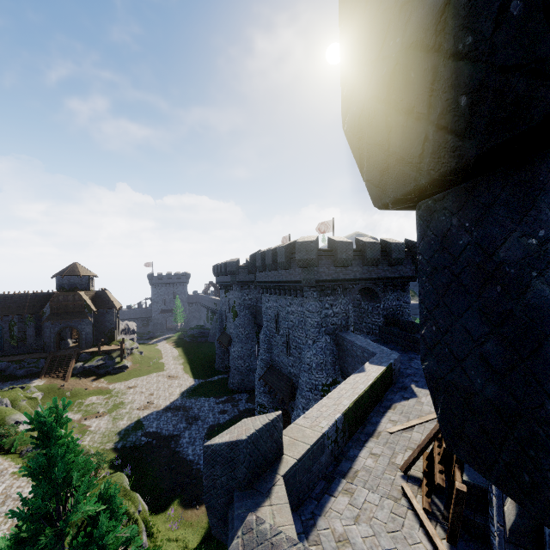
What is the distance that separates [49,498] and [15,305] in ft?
166

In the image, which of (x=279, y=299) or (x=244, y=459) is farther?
(x=279, y=299)

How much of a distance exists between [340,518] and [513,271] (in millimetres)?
6840

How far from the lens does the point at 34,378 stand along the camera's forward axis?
36375mm

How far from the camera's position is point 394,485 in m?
6.68

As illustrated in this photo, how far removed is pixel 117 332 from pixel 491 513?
5490 cm

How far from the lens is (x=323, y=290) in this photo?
19.5 meters

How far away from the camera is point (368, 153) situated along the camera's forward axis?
200 cm

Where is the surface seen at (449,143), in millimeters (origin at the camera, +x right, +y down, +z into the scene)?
(871, -656, 1377)

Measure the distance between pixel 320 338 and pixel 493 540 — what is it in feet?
47.8

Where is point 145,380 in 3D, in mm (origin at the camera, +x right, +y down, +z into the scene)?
(-18768, 15277, 39906)

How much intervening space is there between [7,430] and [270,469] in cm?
2683

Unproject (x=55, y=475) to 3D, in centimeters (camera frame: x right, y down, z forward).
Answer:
(-528, 482, 661)

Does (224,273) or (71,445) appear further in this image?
(224,273)

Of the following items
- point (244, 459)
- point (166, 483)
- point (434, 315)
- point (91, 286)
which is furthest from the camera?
point (91, 286)

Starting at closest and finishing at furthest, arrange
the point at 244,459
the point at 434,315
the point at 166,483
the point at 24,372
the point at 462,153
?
1. the point at 462,153
2. the point at 434,315
3. the point at 244,459
4. the point at 166,483
5. the point at 24,372

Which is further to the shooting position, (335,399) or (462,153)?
(335,399)

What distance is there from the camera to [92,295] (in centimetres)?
4747

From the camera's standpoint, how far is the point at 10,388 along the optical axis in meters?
31.9

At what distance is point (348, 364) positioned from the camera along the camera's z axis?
718 inches

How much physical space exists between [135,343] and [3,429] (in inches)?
1096

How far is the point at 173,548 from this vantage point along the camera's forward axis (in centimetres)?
1415

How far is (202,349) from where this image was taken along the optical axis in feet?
189
